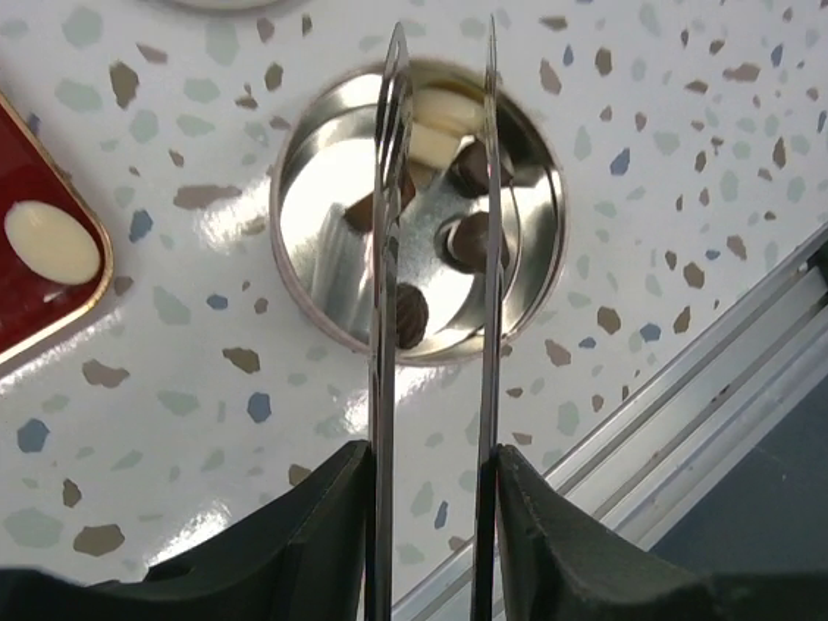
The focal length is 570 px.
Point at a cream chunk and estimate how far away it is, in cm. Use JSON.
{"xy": [50, 242], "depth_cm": 24.1}
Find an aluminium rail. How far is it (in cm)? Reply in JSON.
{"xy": [689, 398], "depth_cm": 37.7}
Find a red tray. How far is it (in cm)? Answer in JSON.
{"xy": [13, 176], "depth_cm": 25.0}
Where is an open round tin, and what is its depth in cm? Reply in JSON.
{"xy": [300, 182], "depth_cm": 28.7}
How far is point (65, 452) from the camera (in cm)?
26.5
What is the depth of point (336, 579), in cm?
9.9
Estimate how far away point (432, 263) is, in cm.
31.1
